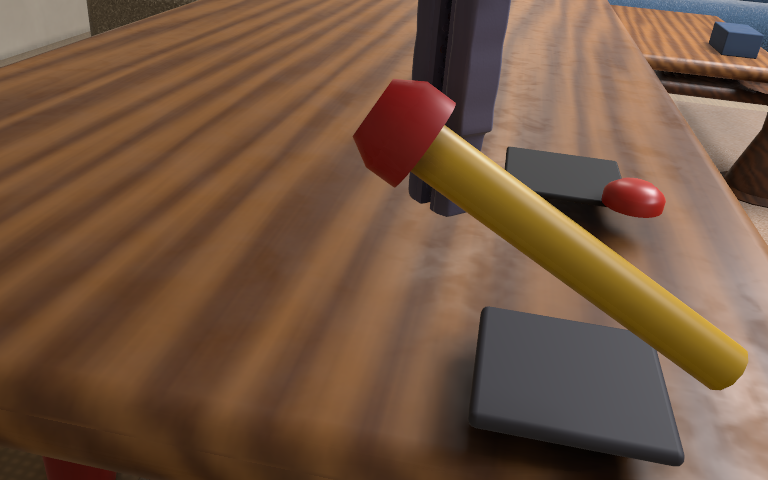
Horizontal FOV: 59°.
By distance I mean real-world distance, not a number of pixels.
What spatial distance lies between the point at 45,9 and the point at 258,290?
403.7 centimetres

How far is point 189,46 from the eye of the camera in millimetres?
902

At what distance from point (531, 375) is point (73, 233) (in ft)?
1.012

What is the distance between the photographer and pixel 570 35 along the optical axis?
46.13 inches

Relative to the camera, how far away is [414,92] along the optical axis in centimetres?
21.9

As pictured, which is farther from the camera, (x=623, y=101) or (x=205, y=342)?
(x=623, y=101)

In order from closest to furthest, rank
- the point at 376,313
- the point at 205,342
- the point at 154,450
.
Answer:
the point at 154,450
the point at 205,342
the point at 376,313

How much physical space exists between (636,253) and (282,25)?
2.503 feet

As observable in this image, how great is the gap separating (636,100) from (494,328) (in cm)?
59.3

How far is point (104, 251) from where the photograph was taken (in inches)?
16.74

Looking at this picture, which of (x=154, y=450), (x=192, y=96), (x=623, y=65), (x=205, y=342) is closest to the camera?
(x=154, y=450)

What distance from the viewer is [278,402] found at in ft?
1.041

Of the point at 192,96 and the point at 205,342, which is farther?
the point at 192,96

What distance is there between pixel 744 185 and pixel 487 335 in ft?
8.518

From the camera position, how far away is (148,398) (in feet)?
1.036

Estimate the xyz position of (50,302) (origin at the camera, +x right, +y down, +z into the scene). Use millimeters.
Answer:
(-185, 35, 373)

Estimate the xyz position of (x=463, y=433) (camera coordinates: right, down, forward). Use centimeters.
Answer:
(3.6, 8.9, 30.9)

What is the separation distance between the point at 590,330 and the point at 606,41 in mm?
929

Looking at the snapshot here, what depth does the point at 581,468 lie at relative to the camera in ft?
0.969

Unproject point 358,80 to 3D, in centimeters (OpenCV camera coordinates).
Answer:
(-3.1, -19.3, 81.7)

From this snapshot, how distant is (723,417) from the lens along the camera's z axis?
332 millimetres

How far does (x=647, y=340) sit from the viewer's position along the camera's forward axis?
24.5 cm

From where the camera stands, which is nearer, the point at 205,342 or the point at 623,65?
the point at 205,342
